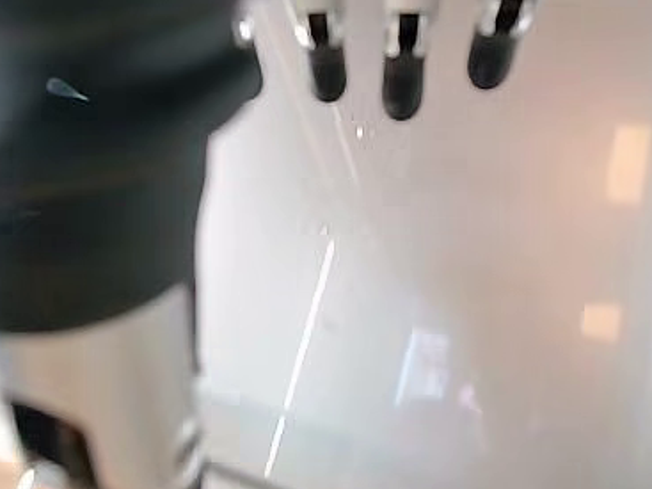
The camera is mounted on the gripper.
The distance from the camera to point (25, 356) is 6.8 cm.
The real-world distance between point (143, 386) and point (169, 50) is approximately 4.5 cm.
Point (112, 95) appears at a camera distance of 5.4 cm.
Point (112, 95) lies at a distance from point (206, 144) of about 1.3 cm.
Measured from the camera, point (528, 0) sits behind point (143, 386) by 6.7 cm.
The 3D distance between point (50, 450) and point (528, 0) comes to 14.4 cm.
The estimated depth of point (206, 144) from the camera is 6.5 cm.
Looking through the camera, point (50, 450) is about 7.7 cm away.
